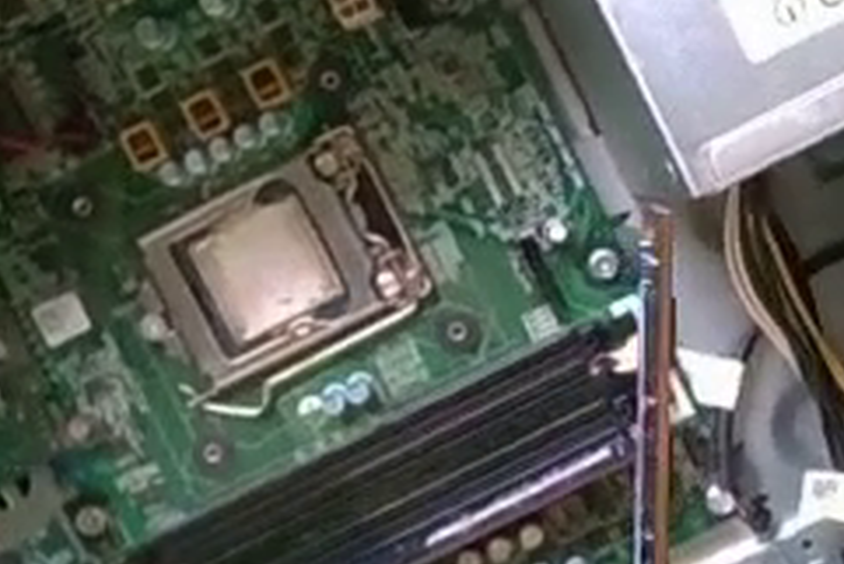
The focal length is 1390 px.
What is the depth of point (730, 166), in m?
0.231
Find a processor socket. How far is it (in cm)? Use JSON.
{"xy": [288, 264], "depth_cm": 37.0}
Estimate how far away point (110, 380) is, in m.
0.378
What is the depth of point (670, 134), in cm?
23.1
